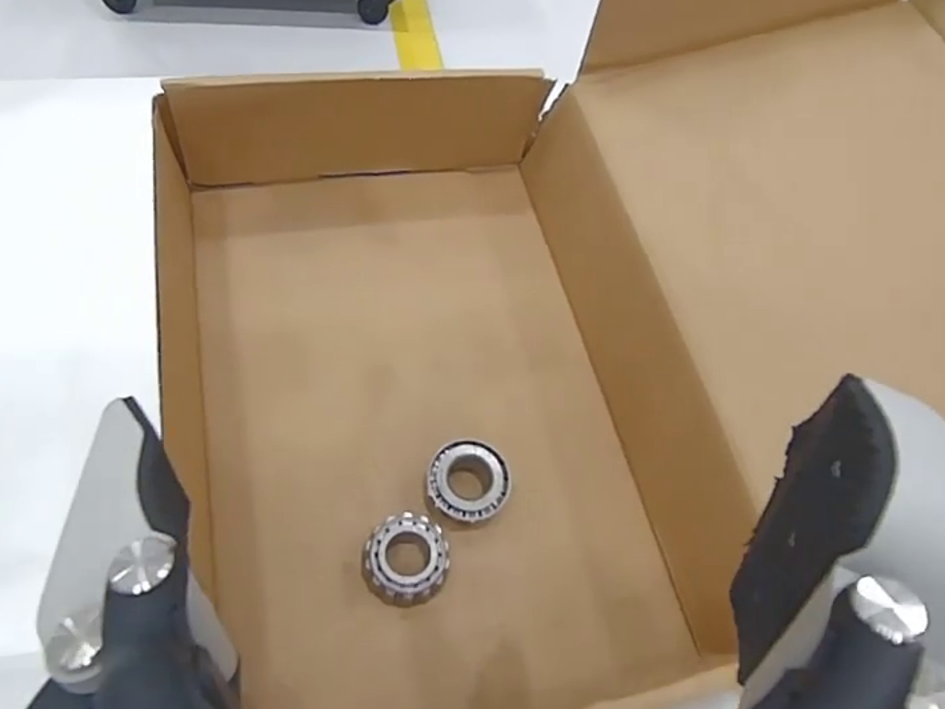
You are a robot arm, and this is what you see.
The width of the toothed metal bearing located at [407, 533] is 3.6 centimetres.
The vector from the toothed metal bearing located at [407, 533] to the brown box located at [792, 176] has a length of 24.9 centimetres.
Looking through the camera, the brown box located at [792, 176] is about 30.6 centimetres away.
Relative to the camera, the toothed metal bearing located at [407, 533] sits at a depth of 27.0 centimetres.
